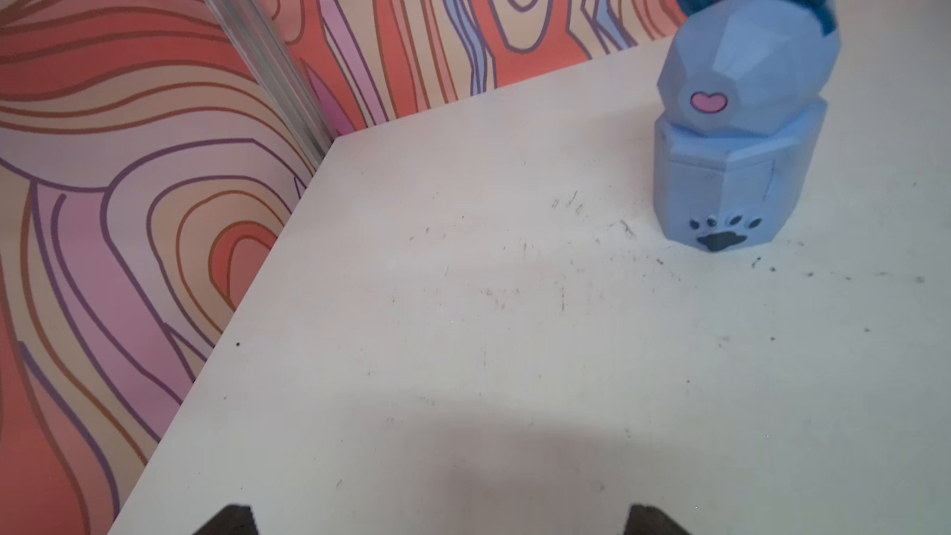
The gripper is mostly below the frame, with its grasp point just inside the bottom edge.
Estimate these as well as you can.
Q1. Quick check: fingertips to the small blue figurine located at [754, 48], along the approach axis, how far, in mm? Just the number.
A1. 103

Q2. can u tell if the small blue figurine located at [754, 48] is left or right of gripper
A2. right

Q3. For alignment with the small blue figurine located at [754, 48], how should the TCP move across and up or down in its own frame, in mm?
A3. right: 114 / up: 102

